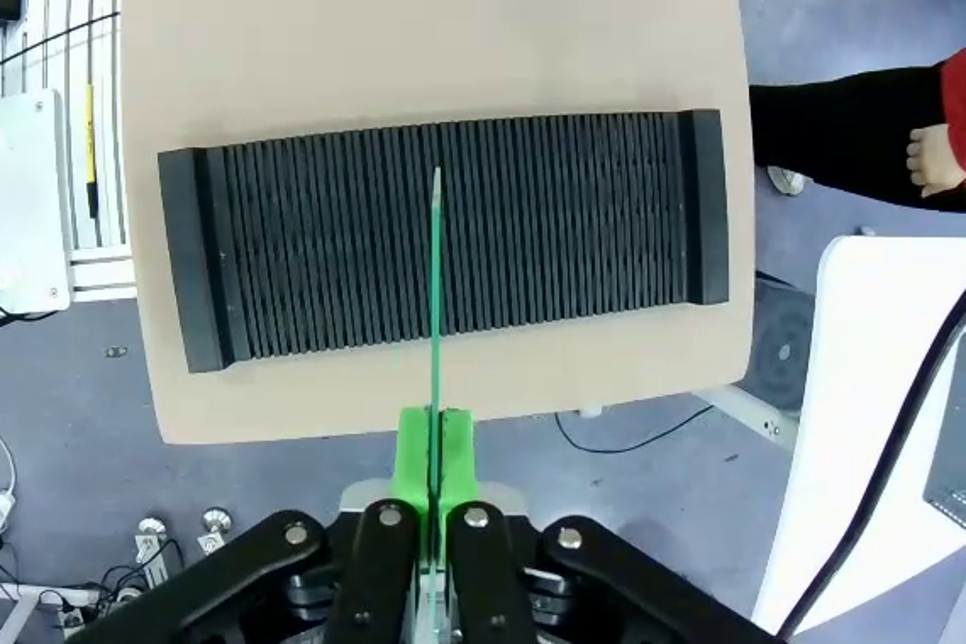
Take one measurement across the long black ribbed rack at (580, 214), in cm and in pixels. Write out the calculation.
Physical size ≈ 17.4 cm
Edges: (437, 125), (460, 332)
Apparent size = √((460 - 437)² + (332 - 125)²) = 208 px
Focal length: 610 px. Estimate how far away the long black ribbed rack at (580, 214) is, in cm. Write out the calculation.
Depth = focal length · physical size / apparent size = 610 · 17.4 / 208 = 51.0 cm
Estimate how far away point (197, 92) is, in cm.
47.4
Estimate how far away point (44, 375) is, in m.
1.32
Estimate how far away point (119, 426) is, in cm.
136.9
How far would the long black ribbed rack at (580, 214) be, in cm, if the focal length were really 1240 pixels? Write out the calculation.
Depth = focal length · physical size / apparent size = 1240 · 17.4 / 208 = 103.7 cm
